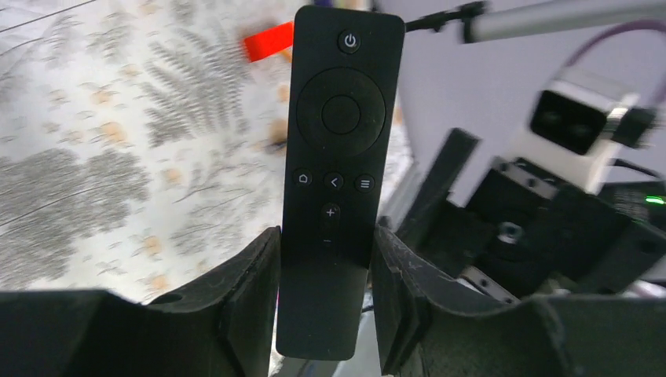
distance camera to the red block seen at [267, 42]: 36.4 cm.
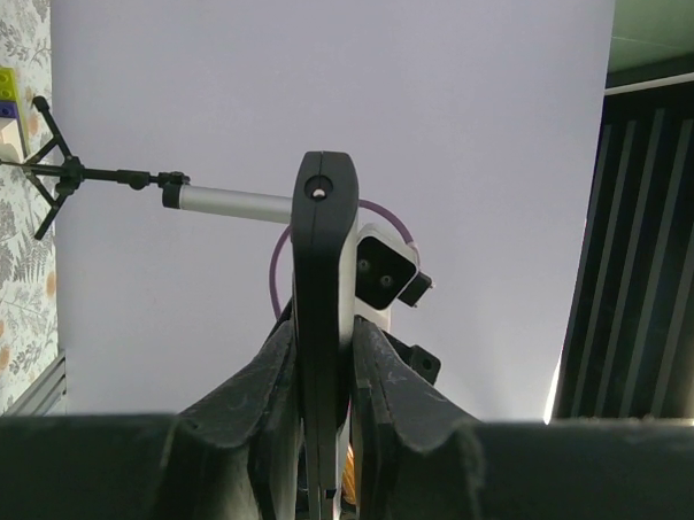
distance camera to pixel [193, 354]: 86.0 cm.
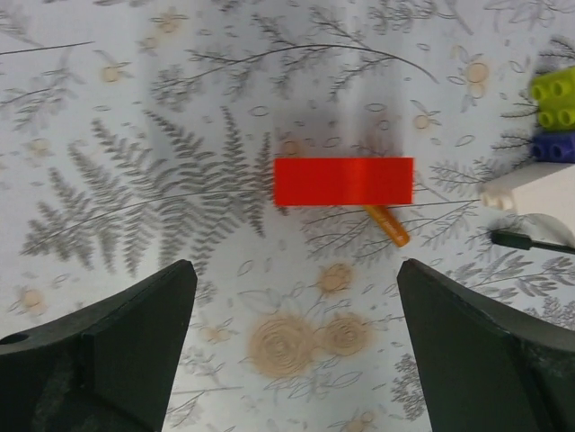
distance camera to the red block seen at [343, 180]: 20.5 cm.
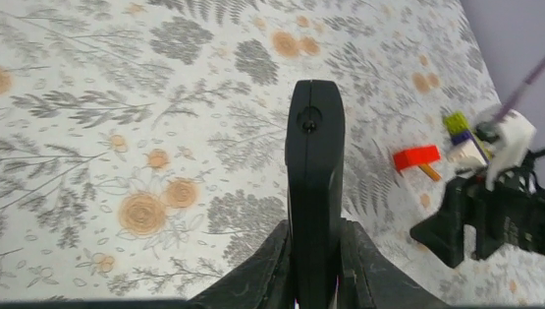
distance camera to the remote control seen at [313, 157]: 9.4 cm.
